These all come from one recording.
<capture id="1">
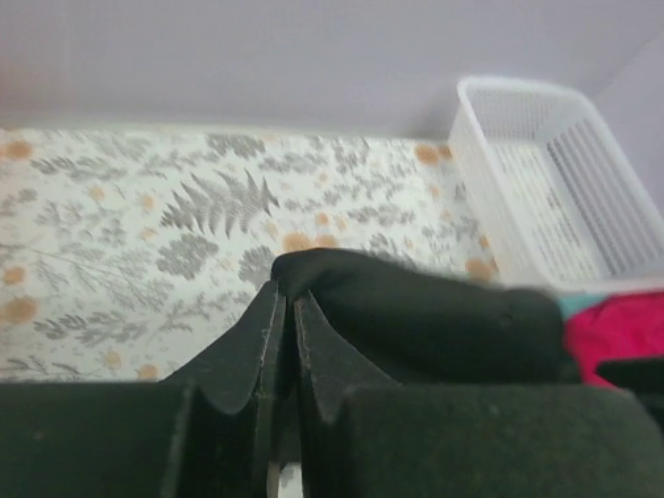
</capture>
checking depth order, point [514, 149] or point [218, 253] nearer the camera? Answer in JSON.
{"value": "point [218, 253]"}

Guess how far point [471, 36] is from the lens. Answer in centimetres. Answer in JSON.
{"value_cm": 70}

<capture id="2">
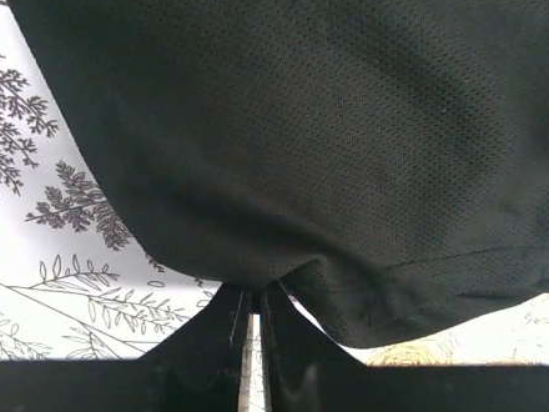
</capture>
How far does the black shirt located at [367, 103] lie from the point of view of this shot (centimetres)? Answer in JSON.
{"value_cm": 12}

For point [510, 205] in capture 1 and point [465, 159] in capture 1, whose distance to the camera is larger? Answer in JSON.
{"value": "point [465, 159] in capture 1"}

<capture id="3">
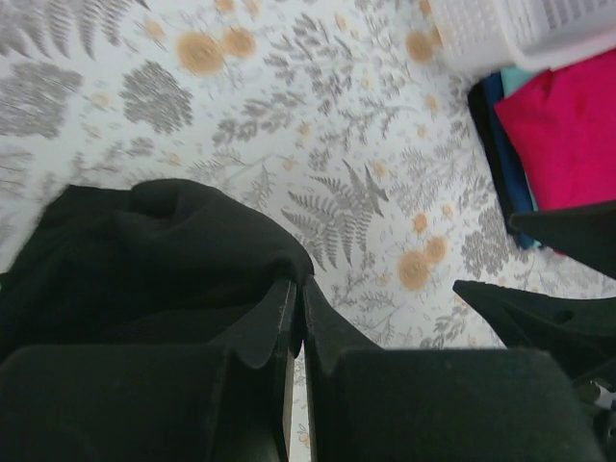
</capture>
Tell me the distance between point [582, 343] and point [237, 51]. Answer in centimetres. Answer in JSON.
{"value_cm": 35}

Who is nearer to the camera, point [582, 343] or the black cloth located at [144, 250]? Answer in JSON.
{"value": "point [582, 343]"}

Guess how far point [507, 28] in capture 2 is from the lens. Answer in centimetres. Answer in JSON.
{"value_cm": 12}

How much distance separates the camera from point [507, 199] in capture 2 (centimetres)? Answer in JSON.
{"value_cm": 14}

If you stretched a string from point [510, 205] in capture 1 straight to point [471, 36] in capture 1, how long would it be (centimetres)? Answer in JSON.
{"value_cm": 24}

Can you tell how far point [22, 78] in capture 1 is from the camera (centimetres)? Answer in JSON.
{"value_cm": 57}

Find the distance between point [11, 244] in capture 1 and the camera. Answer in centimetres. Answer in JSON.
{"value_cm": 52}

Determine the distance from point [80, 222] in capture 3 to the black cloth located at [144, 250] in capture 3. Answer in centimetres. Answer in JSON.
{"value_cm": 6}

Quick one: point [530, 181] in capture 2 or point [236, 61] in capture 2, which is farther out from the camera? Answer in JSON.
{"value": "point [530, 181] in capture 2"}

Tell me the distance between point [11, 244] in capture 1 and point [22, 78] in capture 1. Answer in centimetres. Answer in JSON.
{"value_cm": 20}

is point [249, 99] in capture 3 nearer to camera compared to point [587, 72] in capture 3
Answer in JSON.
{"value": true}

